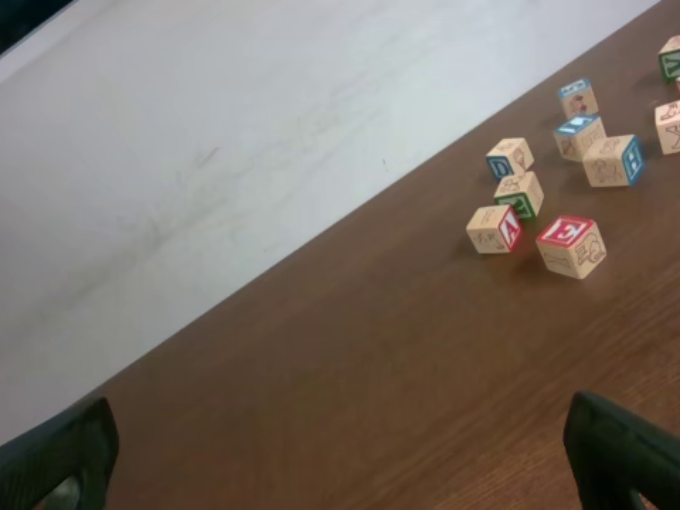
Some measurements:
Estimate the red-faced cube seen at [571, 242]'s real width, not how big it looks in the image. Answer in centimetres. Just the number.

4.5

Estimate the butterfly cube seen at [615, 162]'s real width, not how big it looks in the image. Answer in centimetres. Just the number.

4.4

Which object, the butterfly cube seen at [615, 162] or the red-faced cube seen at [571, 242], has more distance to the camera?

butterfly cube

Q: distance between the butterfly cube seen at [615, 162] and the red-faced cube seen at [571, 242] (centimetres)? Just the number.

10.1

